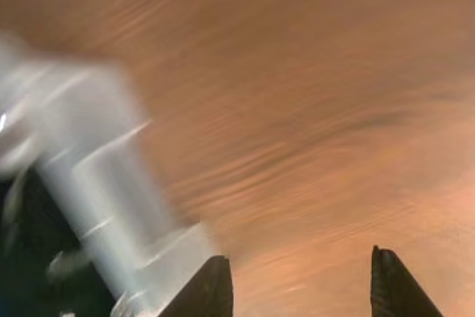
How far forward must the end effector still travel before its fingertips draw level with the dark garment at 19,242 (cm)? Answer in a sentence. The approach depth from the fingertips to the dark garment at 19,242 is about 24.5 centimeters.
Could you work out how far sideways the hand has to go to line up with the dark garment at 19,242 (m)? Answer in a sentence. The TCP must translate sideways to align with the dark garment at 19,242, by 0.246 meters to the left.
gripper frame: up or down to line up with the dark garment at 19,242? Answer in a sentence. For pointing at the dark garment at 19,242, the required vertical shift in the gripper frame is down.
